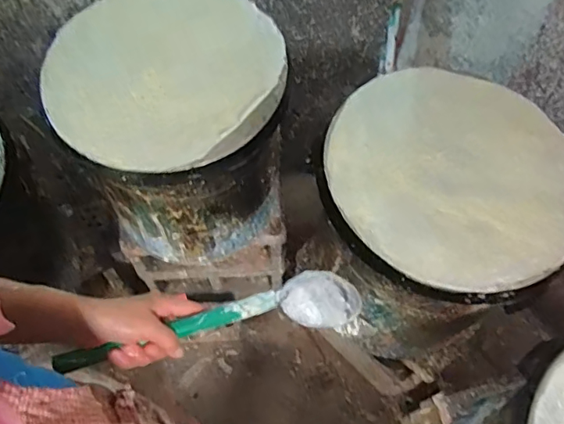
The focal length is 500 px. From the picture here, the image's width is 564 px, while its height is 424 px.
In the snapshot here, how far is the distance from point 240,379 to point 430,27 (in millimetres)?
1075

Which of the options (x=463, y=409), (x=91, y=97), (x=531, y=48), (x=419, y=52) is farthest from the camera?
(x=419, y=52)

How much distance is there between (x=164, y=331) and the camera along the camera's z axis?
511 mm

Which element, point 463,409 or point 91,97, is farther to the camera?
point 463,409

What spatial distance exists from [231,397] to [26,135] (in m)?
0.891

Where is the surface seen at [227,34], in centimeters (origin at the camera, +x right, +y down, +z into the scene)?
(-8.9, -29.2, 83.2)

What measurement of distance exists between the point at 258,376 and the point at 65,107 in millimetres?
940

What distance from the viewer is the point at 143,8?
0.873 meters

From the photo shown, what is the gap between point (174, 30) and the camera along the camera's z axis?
846 millimetres

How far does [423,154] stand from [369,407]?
88.9 cm

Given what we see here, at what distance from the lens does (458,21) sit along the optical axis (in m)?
1.217

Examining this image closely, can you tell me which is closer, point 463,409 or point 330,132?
point 330,132

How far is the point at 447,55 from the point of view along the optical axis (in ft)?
4.238

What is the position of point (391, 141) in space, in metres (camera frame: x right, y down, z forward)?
(0.161, -0.103, 0.741)

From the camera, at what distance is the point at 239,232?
1039mm

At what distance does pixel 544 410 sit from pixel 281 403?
913 millimetres

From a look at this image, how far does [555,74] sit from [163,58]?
2.592 feet

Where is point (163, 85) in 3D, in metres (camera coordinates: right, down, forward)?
(-0.185, -0.197, 0.788)

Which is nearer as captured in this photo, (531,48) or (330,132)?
(330,132)

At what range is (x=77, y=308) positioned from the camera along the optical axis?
0.481m

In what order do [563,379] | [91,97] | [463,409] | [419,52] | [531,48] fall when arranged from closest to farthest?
[563,379], [91,97], [463,409], [531,48], [419,52]

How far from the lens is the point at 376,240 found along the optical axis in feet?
2.257

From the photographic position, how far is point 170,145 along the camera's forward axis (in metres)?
0.746
